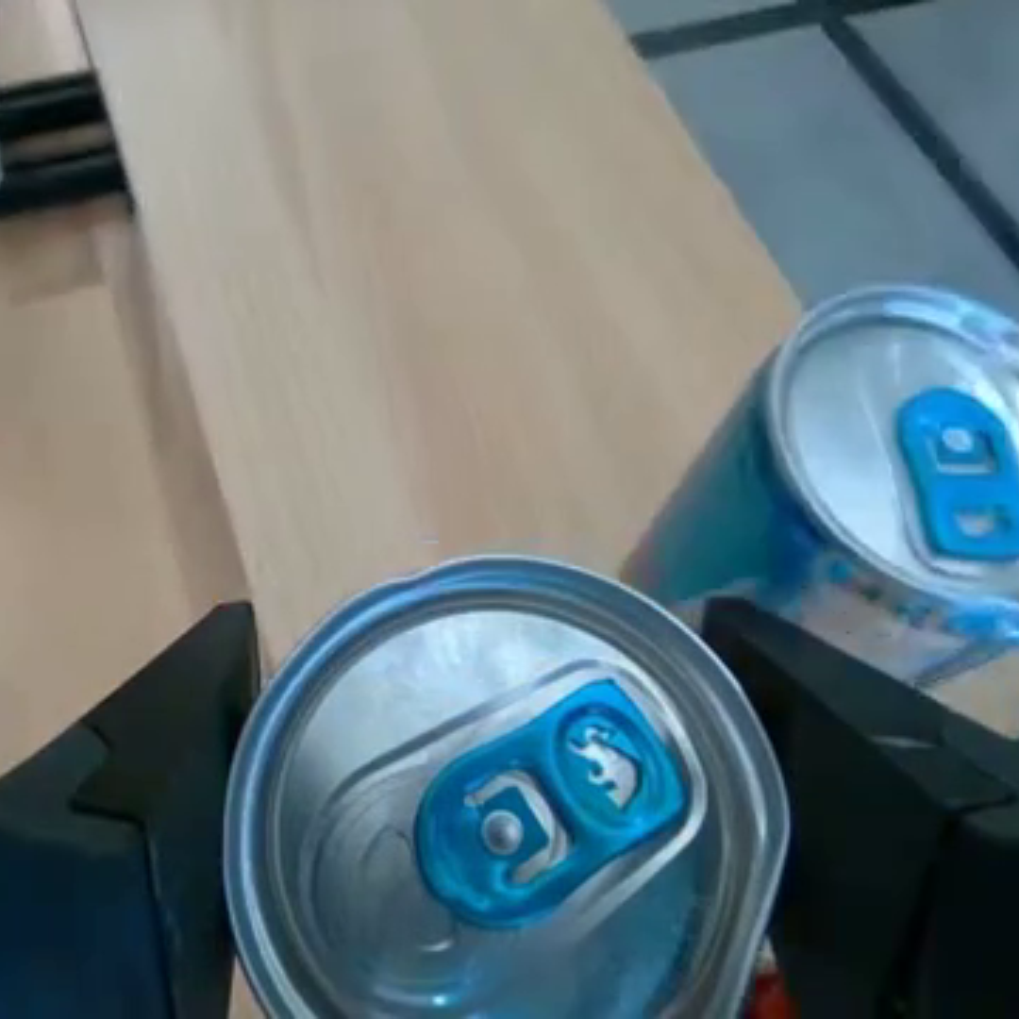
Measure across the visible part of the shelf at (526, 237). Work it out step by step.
Real size ≈ 19.0 cm
Endpoints: (176, 335), (719, 184)
Size in pixels = √((719 - 176)² + (335 - 184)²) = 564 px
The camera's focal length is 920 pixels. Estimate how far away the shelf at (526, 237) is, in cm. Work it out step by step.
Depth = focal length × real size / size in pixels = 920 × 19.0 / 564 = 31.0 cm
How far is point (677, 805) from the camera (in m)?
0.078
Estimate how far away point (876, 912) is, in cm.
7.6
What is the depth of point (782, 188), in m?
1.625
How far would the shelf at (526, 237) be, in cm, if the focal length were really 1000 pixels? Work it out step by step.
Depth = focal length × real size / size in pixels = 1000 × 19.0 / 564 = 33.7 cm
